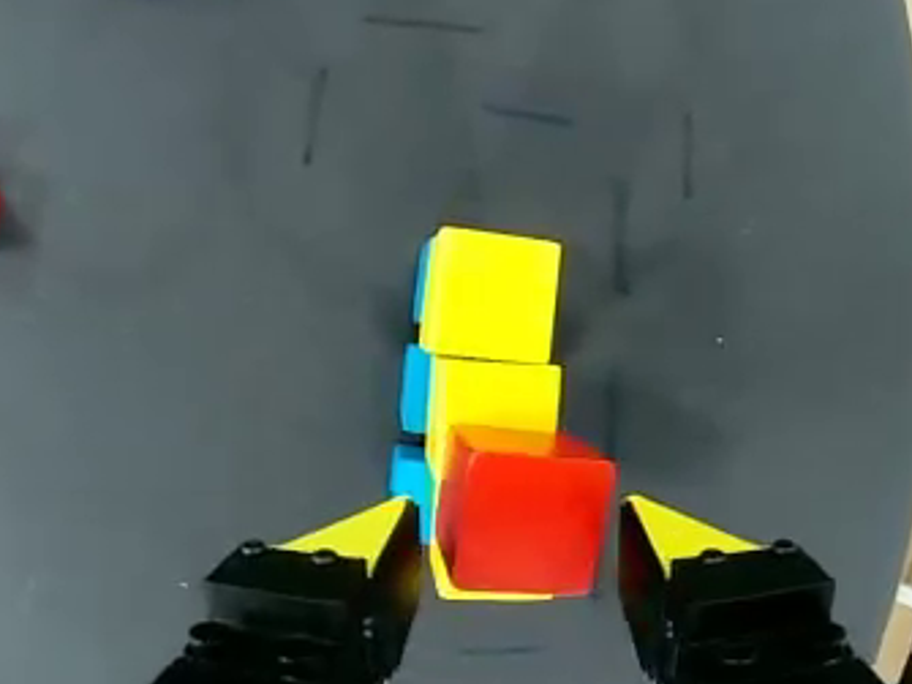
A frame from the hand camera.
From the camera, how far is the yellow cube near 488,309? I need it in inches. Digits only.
5.3

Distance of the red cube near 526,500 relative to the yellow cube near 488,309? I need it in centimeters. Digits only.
4.8

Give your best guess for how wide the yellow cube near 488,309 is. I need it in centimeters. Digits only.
3.1

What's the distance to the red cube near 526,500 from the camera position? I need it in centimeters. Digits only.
10.5

